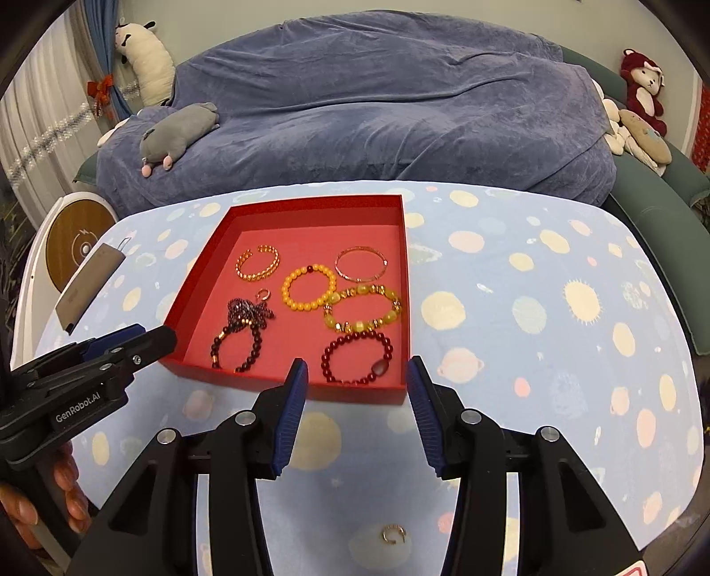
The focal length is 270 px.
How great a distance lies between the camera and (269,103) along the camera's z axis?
39.49 inches

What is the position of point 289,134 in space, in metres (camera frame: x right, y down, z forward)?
(-0.227, -0.557, 0.797)

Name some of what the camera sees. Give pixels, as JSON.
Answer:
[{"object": "chain", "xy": [246, 310]}, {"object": "red tray", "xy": [401, 274]}]

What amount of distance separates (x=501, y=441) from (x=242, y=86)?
5.045 feet

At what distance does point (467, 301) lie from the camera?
0.281 m

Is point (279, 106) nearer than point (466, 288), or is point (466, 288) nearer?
point (466, 288)

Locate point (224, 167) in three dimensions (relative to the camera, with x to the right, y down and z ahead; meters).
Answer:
(-0.468, -0.467, 0.819)

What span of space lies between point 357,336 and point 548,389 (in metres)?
0.200

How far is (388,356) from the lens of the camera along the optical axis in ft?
0.804

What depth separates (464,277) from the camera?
0.300 meters

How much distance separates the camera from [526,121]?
2.361ft

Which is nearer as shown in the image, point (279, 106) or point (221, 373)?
point (221, 373)

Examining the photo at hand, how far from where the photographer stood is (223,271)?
342mm

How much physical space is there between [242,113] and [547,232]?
4.519ft

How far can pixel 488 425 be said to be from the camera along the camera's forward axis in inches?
2.79

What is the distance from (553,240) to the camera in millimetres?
328

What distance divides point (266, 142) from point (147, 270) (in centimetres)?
65.2
